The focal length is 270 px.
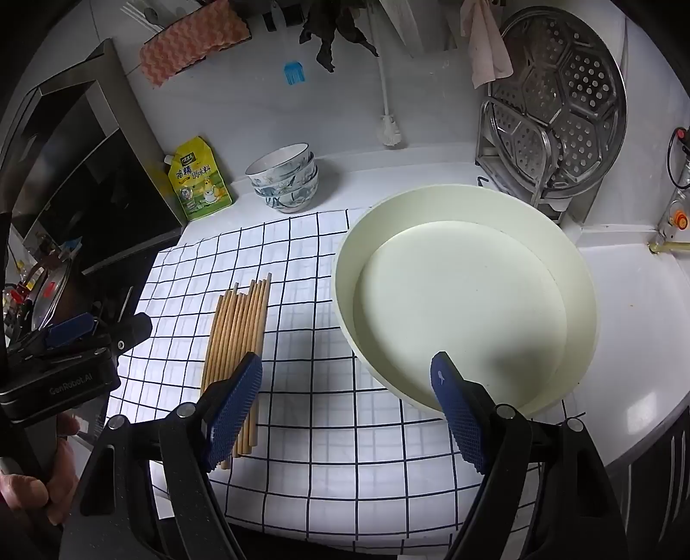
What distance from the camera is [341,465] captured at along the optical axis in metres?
0.23

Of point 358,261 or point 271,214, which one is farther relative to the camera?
point 271,214

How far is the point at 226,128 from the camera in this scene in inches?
16.36

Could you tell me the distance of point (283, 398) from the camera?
0.28m

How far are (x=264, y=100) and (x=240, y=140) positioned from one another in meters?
0.10

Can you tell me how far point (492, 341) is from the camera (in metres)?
0.24

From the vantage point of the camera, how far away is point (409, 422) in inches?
9.46

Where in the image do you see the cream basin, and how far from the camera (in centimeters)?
(466, 302), 27.8 centimeters

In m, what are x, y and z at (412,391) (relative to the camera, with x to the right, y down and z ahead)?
(0.062, 0.092, 0.233)

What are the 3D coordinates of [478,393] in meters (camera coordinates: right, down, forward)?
(0.048, 0.036, 0.084)

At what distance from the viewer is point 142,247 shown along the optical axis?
1.751 ft

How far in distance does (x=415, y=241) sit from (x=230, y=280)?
0.936 feet

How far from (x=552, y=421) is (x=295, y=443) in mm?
284

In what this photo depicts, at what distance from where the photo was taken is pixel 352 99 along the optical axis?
39.1 cm

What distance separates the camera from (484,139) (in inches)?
16.69

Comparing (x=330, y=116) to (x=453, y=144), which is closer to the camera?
(x=330, y=116)

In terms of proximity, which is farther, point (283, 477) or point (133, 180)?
point (133, 180)

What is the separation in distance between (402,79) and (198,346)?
557 millimetres
